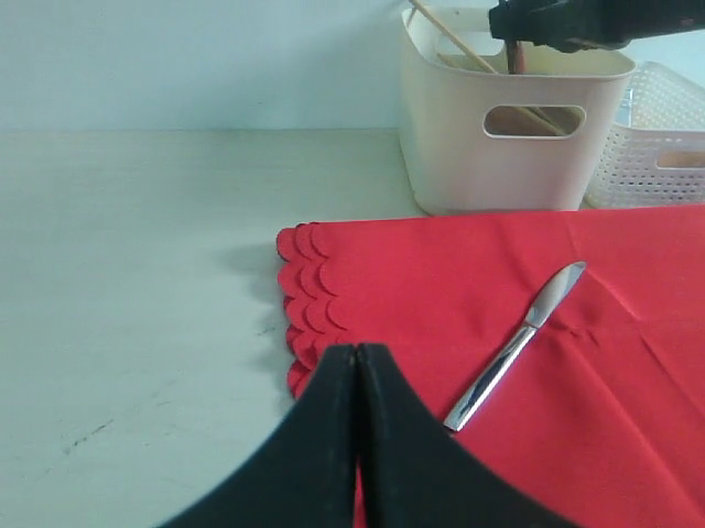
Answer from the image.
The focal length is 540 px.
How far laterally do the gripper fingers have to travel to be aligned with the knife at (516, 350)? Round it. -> 10 cm to the right
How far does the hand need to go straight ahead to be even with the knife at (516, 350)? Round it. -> 20 cm
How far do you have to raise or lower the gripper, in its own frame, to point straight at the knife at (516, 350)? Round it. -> 12 cm down
